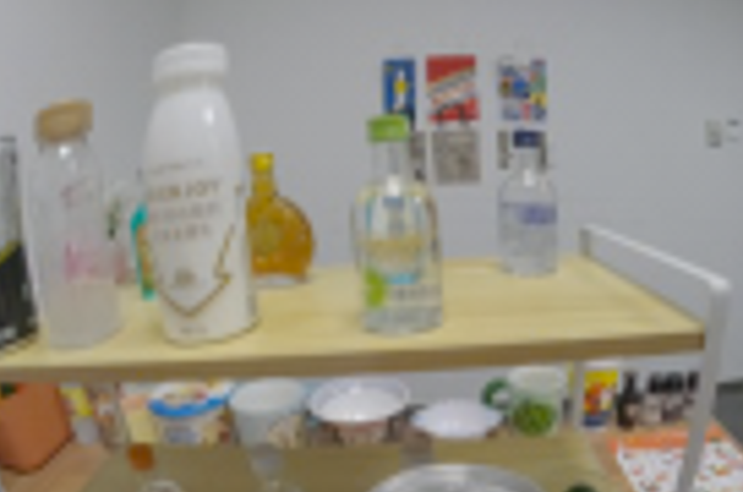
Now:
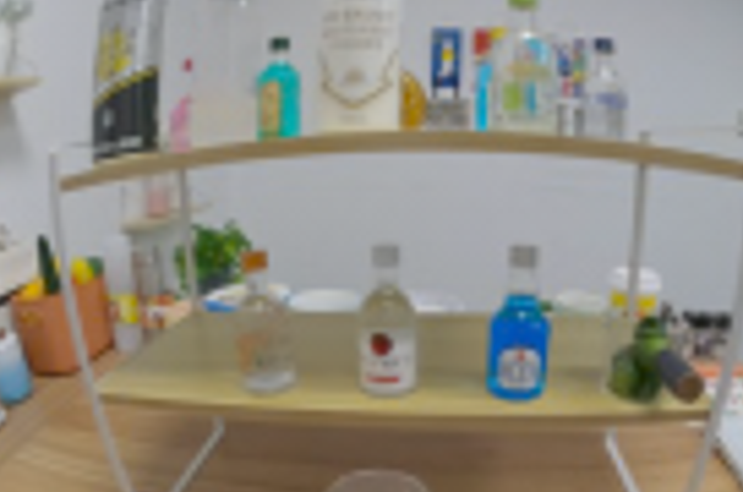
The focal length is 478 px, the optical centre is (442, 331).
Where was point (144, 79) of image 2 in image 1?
[6, 258]
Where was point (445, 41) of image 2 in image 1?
[398, 71]
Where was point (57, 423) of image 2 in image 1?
out of view
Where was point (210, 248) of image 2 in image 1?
hidden
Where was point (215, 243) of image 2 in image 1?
hidden
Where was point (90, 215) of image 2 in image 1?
hidden
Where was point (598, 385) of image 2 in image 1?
out of view
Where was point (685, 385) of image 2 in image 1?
out of view
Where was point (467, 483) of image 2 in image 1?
out of view
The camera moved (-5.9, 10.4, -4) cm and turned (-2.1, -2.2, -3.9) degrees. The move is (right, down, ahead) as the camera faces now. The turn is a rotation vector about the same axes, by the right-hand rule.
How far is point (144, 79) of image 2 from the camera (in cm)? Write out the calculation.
In image 1: (6, 258)
Lens distortion: too large to triangulate
Depth by eye ≈ 24.7 cm
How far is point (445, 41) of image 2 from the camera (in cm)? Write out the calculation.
In image 1: (398, 71)
Lens distortion: too large to triangulate
Depth by eye ≈ 175.8 cm
